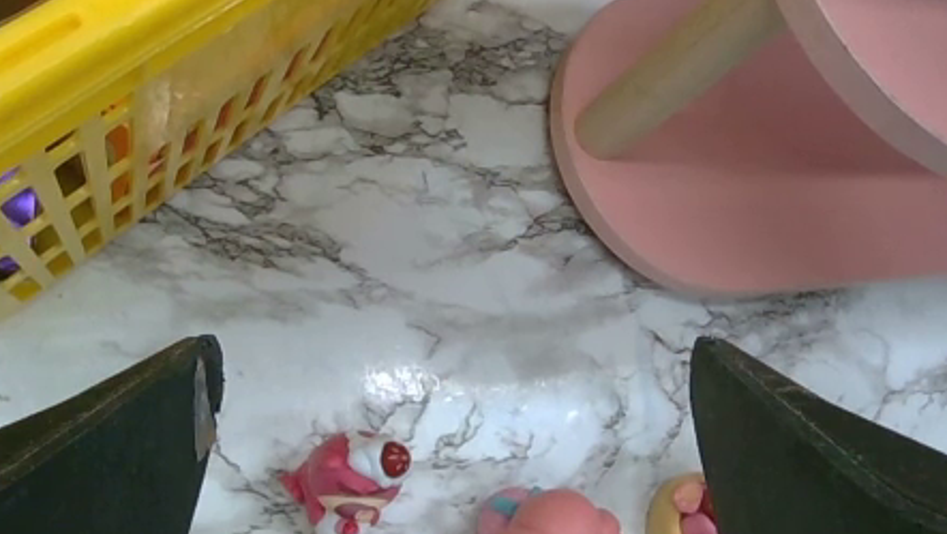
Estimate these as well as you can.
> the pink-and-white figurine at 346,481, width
3.7 cm
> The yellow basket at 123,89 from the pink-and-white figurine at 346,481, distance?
20.1 cm
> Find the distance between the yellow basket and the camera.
15.4 cm
